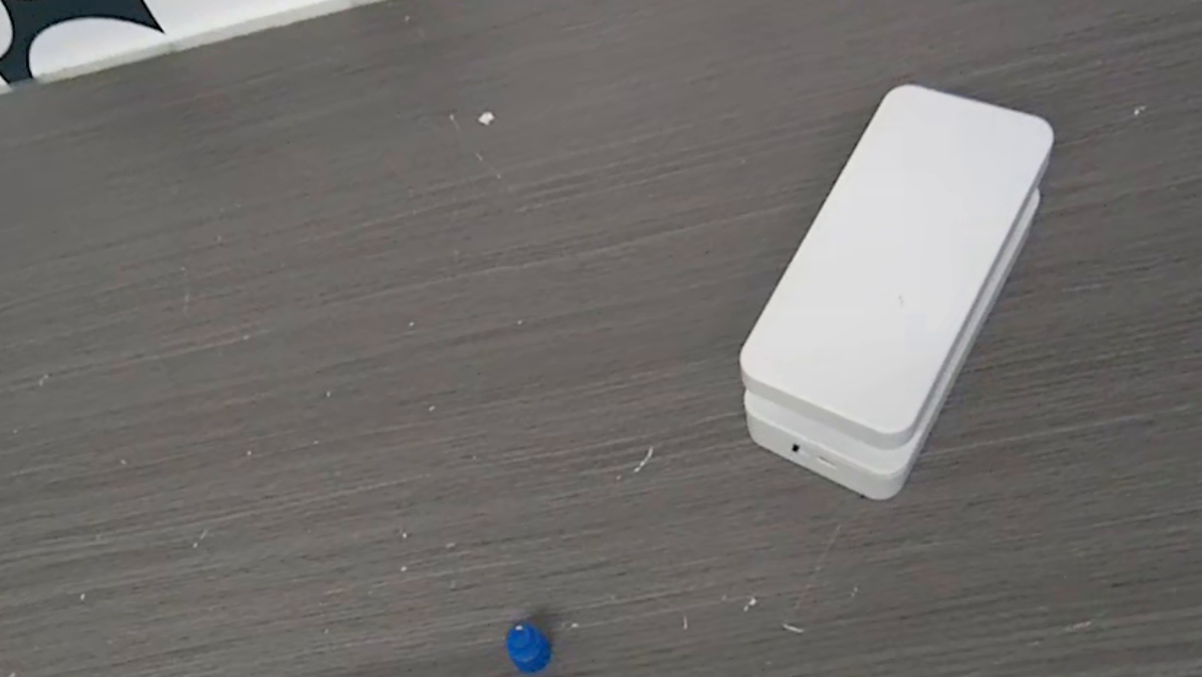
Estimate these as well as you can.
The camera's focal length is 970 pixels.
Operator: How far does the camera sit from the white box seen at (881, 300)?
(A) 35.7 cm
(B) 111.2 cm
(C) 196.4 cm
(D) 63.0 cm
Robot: A
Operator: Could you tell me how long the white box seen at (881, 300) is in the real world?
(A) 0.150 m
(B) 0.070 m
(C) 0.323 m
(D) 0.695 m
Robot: A
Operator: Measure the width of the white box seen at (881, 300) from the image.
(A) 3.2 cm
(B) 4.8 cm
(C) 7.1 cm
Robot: C
